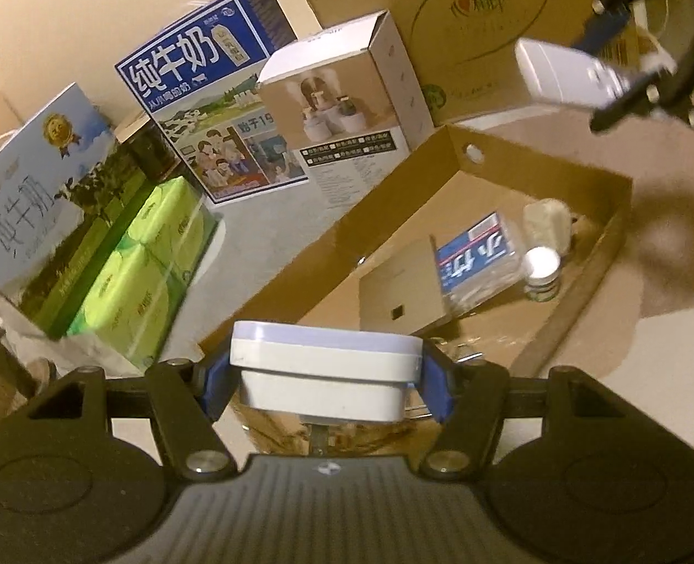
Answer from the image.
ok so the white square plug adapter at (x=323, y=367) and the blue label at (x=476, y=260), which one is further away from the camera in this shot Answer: blue label
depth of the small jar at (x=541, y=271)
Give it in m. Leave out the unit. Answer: 0.286
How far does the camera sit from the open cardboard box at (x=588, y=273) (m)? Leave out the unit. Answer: 0.249
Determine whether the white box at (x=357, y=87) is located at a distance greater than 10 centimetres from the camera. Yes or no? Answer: Yes
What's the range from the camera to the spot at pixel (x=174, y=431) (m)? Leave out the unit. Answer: 0.070
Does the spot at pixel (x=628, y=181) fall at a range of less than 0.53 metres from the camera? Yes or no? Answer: Yes
